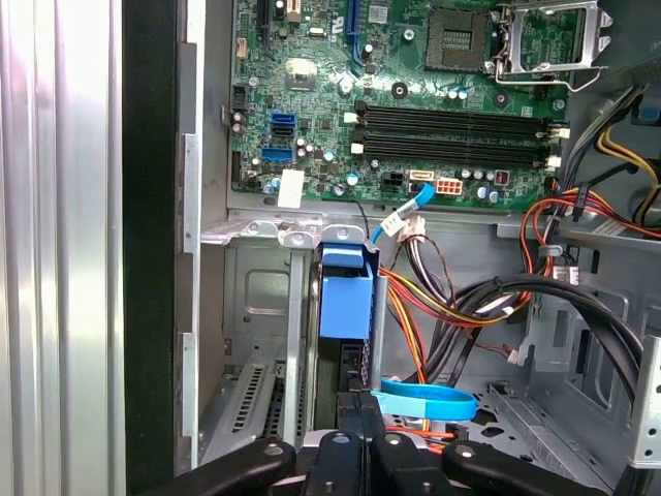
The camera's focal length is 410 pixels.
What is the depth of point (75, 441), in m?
0.350
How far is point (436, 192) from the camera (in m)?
0.304
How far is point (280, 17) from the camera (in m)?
0.288
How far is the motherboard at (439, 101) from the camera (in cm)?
30.1
